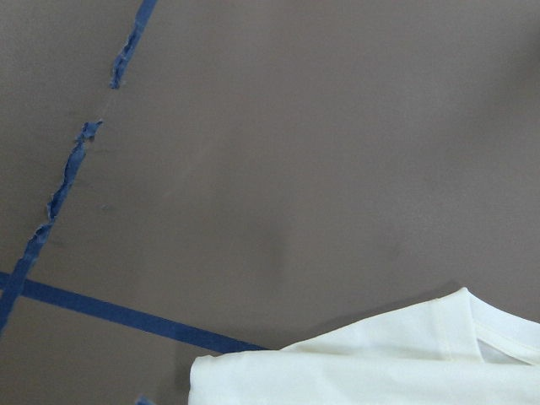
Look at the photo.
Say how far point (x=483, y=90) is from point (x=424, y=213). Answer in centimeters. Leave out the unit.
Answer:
12.2
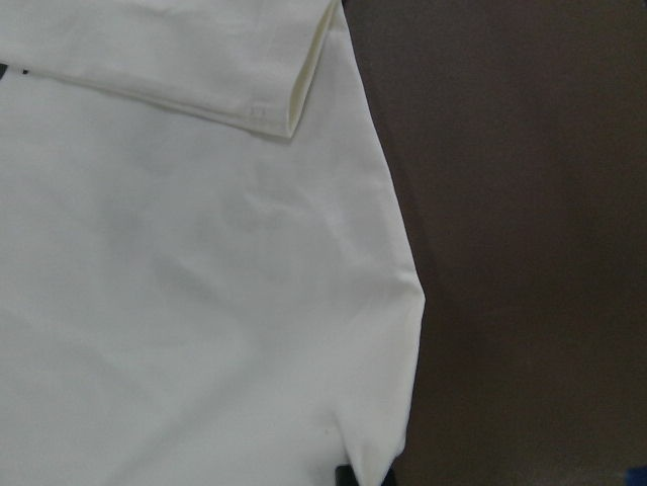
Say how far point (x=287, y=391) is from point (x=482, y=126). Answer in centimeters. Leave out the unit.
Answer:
14.1
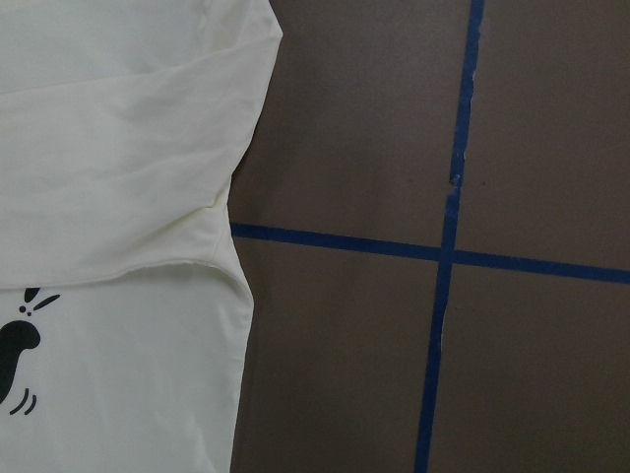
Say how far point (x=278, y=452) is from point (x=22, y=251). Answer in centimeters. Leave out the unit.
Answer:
23.4
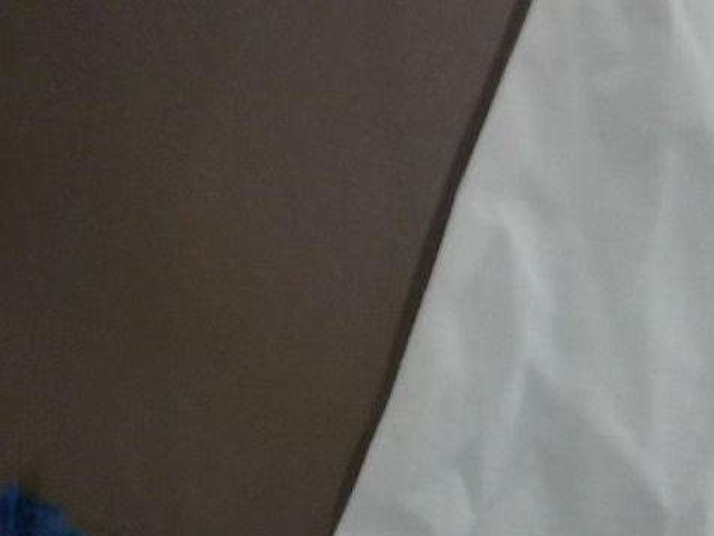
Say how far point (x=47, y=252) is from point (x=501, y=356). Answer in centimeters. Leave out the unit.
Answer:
10.1
